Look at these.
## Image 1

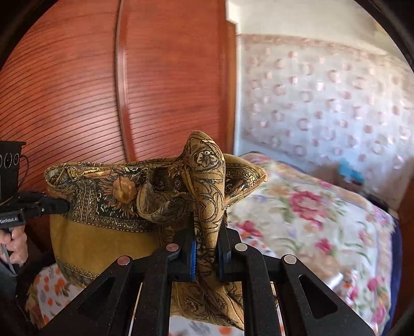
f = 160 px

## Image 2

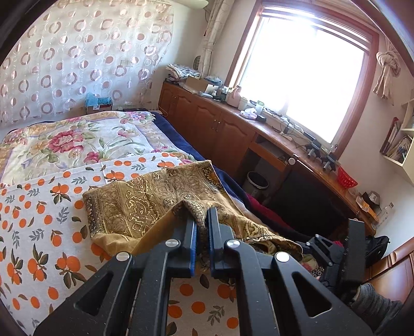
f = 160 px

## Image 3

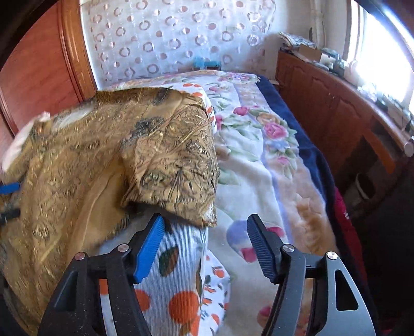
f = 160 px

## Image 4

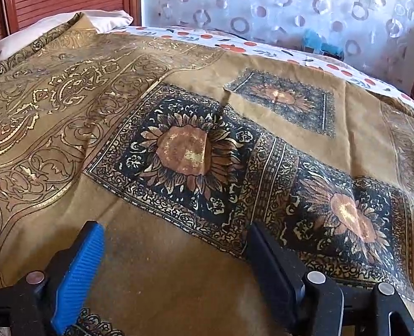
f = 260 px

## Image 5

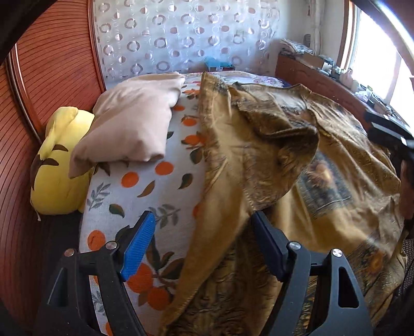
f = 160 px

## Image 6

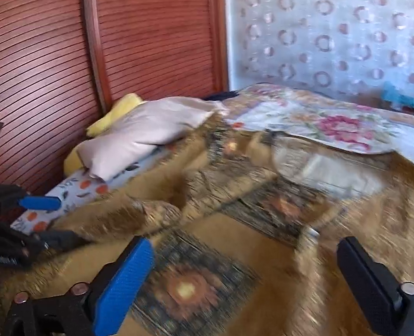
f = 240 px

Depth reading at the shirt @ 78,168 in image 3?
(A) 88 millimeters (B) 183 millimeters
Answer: B
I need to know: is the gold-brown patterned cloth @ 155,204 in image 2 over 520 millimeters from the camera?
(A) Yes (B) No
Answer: B
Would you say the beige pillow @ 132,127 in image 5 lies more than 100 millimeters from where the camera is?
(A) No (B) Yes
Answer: B
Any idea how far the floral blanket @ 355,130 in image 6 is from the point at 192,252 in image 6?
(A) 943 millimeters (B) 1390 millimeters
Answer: A
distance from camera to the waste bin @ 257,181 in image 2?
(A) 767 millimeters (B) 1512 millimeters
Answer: B
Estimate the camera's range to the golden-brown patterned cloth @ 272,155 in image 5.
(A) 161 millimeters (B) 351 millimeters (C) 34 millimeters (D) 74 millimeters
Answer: A
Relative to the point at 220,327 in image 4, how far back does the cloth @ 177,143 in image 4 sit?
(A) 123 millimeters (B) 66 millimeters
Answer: B
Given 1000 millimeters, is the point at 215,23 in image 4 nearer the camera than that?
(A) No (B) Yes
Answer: A
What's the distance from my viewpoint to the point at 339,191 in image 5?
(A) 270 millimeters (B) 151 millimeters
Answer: B
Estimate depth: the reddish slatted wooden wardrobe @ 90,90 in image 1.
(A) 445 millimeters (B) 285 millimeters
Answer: A
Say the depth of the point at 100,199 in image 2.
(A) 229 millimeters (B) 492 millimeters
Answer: A
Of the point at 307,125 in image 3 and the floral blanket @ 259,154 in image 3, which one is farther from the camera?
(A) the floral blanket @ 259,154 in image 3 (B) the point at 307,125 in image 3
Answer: B
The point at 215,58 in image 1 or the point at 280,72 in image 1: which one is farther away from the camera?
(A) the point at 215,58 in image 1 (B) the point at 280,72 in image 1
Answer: B
